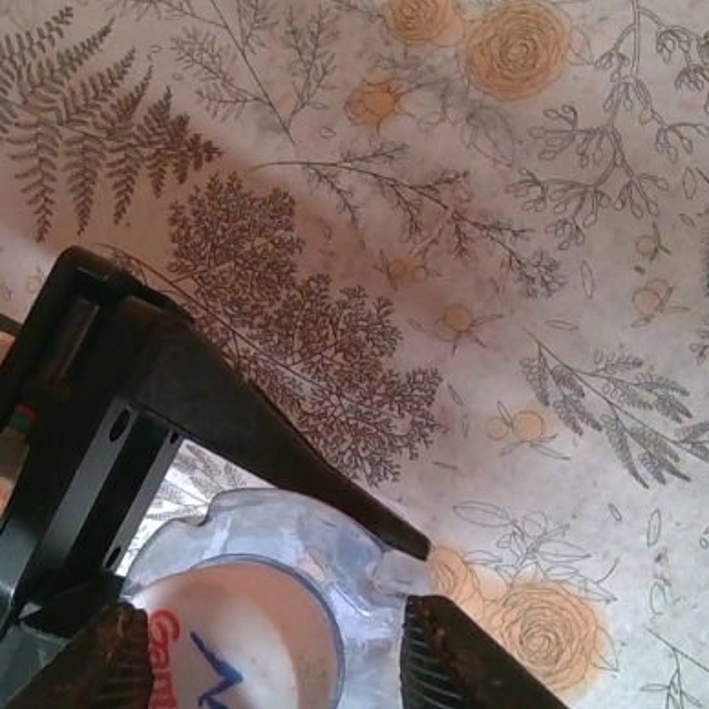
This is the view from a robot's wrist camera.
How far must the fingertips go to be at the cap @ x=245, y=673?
0.013 meters

